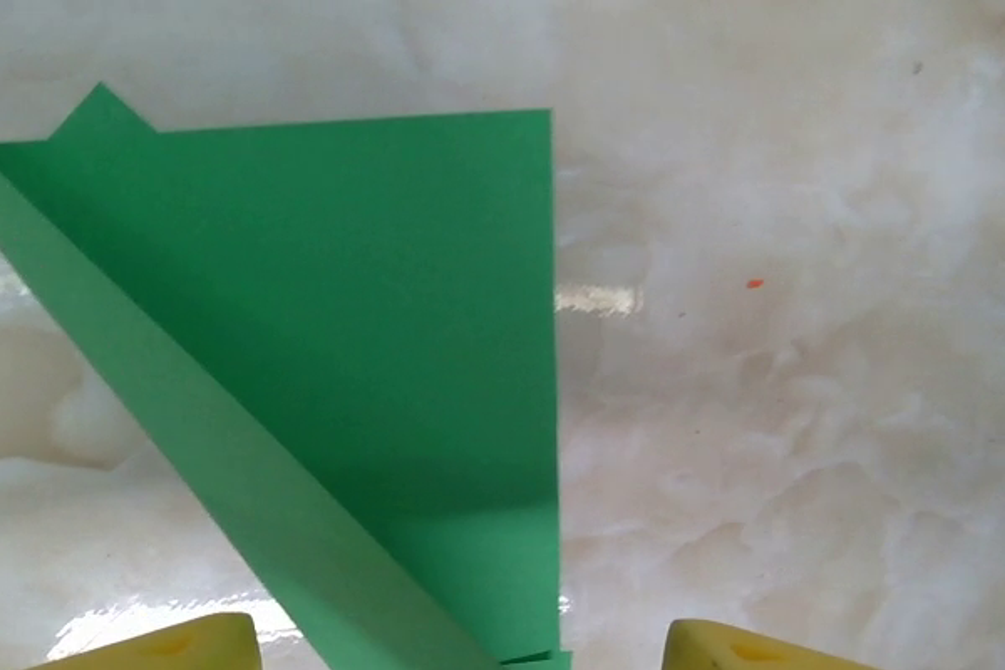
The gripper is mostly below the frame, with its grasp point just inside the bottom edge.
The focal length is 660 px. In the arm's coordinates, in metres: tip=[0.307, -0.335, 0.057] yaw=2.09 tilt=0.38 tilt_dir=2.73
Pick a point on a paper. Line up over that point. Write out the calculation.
Paper: at (322, 297)
Spot straight below the gripper: (404, 542)
Gap right in the image ~ -0.014 m
Gap up in the image ~ 0.047 m
Image right, in the arm's axes = (cos(yaw), sin(yaw)) = (cos(2.09), sin(2.09)) = (-0.496, 0.868)
Image up, in the arm's axes = (-sin(yaw), cos(yaw)) = (-0.868, -0.496)
Move = gap right * image right + gap up * image up = -0.014 * (-0.496, 0.868) + 0.047 * (-0.868, -0.496) = (-0.034, -0.035) m
New position = tip + move = (0.307, -0.335) + (-0.034, -0.035) = (0.273, -0.370) m
Length of the move = sqrt((-0.034)**2 + (-0.035)**2) = 0.049 m
Lined up before the move (within 0.02 m)? 0.049 >= 0.02, so no
